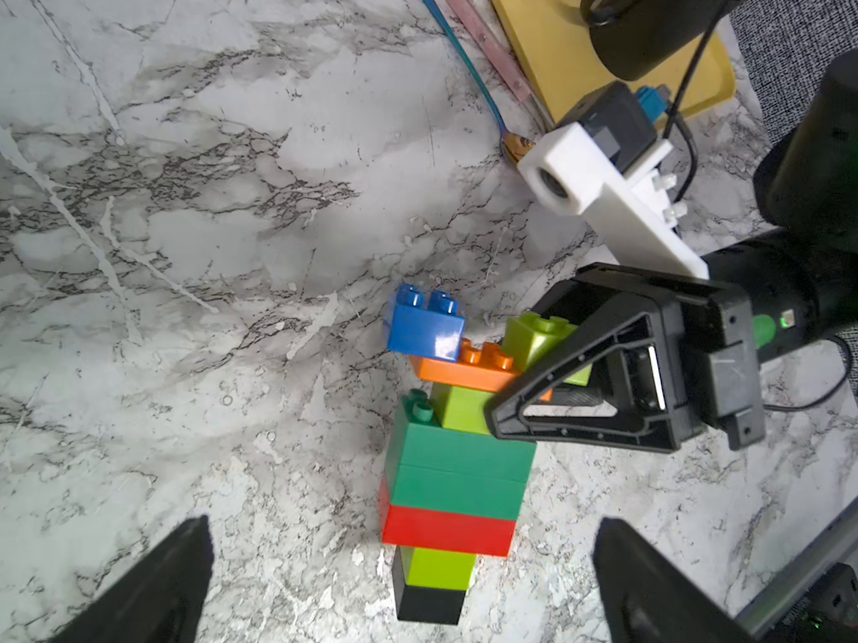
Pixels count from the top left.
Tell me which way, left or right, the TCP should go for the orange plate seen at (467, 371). right
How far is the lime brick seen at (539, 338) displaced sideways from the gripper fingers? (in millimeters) right by 61 mm
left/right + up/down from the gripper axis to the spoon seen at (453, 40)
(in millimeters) right by 45 mm / up by 105 mm
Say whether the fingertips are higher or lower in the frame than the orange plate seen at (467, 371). lower
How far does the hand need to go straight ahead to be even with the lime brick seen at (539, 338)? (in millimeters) ~93 mm
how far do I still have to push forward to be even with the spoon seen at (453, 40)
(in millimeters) ~315 mm
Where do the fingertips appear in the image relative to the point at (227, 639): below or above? above
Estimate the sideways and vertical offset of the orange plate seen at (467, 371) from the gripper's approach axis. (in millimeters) right by 30 mm / down by 20 mm
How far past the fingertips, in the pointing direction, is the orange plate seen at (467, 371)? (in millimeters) ~87 mm
